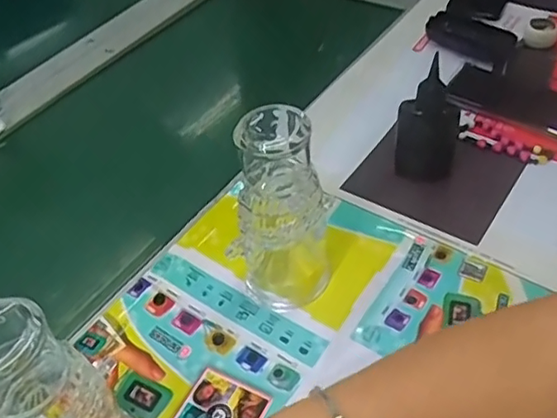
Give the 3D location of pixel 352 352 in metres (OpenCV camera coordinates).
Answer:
(0.060, 0.116, 0.481)

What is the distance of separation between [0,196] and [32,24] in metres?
0.48

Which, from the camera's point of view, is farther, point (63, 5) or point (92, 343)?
point (63, 5)

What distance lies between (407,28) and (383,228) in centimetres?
33.0

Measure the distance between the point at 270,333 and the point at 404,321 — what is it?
0.370 ft

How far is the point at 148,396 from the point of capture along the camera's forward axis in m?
0.47

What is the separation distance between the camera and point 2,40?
3.894ft

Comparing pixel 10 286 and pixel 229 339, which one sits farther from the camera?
pixel 10 286

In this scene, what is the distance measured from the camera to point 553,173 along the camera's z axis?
0.60m

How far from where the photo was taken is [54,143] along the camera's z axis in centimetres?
85.7

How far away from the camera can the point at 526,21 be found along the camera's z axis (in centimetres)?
75.9

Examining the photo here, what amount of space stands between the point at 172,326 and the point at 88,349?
7.2 centimetres

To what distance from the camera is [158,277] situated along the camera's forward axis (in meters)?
0.55

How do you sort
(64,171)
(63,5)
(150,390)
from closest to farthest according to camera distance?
(150,390) → (64,171) → (63,5)

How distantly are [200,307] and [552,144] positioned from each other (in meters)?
0.40

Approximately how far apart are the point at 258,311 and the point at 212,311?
40mm

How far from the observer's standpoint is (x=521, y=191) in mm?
590

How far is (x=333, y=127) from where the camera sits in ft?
2.35

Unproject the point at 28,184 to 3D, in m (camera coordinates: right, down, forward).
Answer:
(-0.369, -0.036, 0.875)

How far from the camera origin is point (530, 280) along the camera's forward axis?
517mm

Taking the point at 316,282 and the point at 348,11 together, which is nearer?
the point at 316,282

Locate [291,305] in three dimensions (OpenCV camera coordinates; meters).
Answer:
(0.011, 0.083, 0.510)

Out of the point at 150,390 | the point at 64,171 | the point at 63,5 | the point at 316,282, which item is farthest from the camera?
the point at 63,5
